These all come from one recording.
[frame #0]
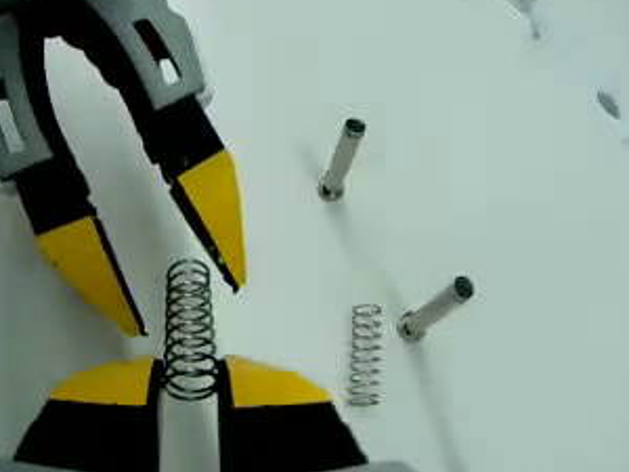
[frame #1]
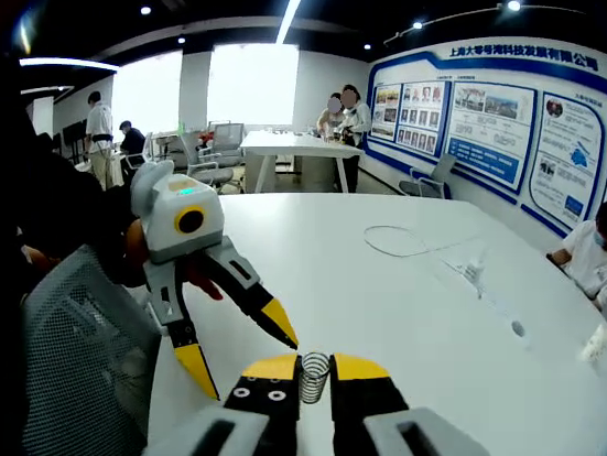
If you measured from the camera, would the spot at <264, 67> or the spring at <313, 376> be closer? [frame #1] the spring at <313, 376>
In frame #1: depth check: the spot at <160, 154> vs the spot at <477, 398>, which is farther the spot at <160, 154>
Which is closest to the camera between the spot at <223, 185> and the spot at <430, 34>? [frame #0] the spot at <223, 185>
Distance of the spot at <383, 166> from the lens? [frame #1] 396.2 cm
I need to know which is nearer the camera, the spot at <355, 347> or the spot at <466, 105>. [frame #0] the spot at <355, 347>
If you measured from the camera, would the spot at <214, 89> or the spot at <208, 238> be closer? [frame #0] the spot at <208, 238>
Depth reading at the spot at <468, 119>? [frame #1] 192.7 cm
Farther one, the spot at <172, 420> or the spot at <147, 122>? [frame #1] the spot at <147, 122>
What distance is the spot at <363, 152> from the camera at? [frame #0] 28.9 cm
